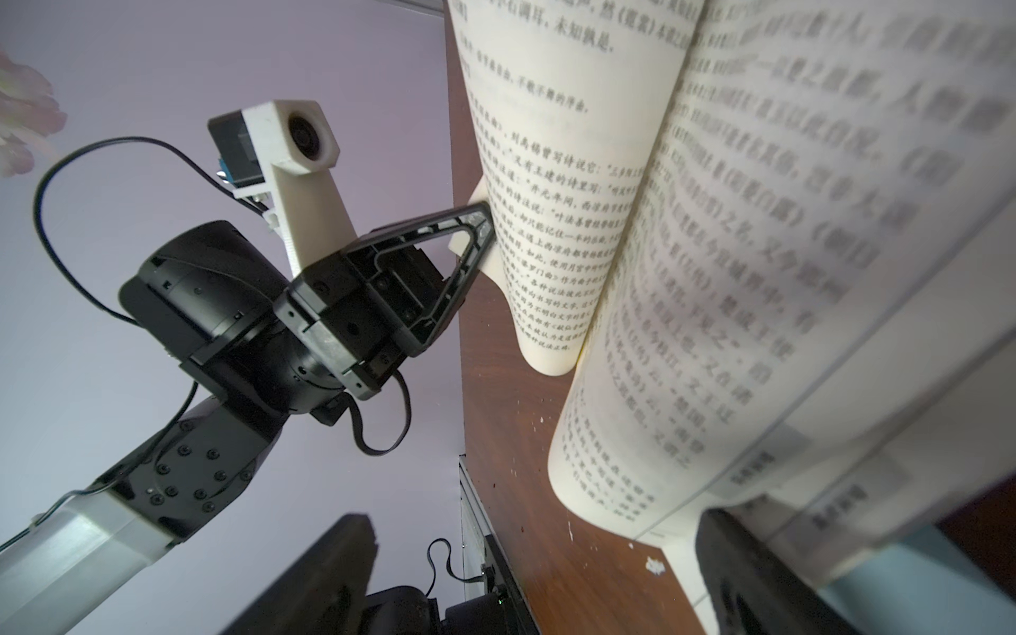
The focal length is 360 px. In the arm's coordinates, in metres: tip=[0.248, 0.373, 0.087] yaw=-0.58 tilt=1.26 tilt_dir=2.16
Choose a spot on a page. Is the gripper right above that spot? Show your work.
Page: pixel (569, 67)
Where the gripper would land: (640, 495)
Error right in the image ≈ -0.005 m
Error up in the image ≈ 0.113 m
Image right, in the arm's axes = (cos(yaw), sin(yaw)) = (cos(-0.58), sin(-0.58)) = (0.836, -0.548)
Image up, in the arm's axes = (-sin(yaw), cos(yaw)) = (0.548, 0.836)
Move = error right · image right + error up · image up = -0.005 · (0.836, -0.548) + 0.113 · (0.548, 0.836) = (0.058, 0.097) m
Goal = tip + move = (0.248, 0.373) + (0.058, 0.097) = (0.306, 0.470) m
Distance to move = √(0.058² + 0.097²) = 0.113 m
Lined up (within 0.02 m)? 0.113 ≥ 0.02, so no
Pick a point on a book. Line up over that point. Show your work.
Book: pixel (749, 183)
Where the gripper would land: (640, 495)
Error right in the image ≈ 0.033 m
Error up in the image ≈ 0.078 m
Image right, in the arm's axes = (cos(yaw), sin(yaw)) = (cos(-0.58), sin(-0.58)) = (0.836, -0.548)
Image up, in the arm's axes = (-sin(yaw), cos(yaw)) = (0.548, 0.836)
Move = error right · image right + error up · image up = 0.033 · (0.836, -0.548) + 0.078 · (0.548, 0.836) = (0.070, 0.047) m
Goal = tip + move = (0.248, 0.373) + (0.070, 0.047) = (0.318, 0.420) m
Distance to move = √(0.070² + 0.047²) = 0.084 m
Already lined up (within 0.02 m)? 0.084 ≥ 0.02, so no
